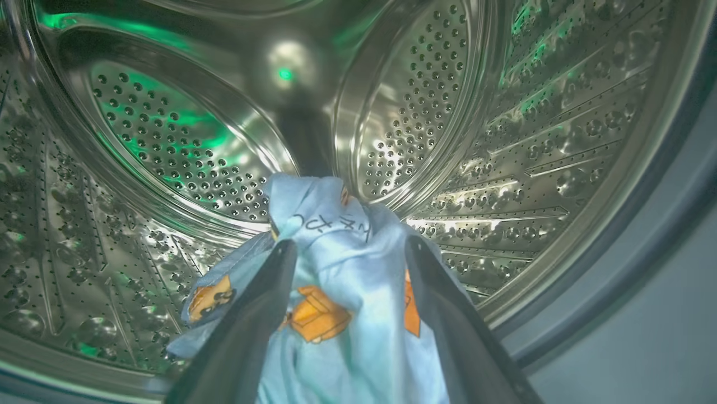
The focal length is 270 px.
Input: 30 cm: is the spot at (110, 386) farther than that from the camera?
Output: no
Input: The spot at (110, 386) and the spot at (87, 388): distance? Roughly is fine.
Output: Roughly 1 cm in a straight line.
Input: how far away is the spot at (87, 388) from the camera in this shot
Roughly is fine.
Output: Roughly 11 cm from the viewpoint.
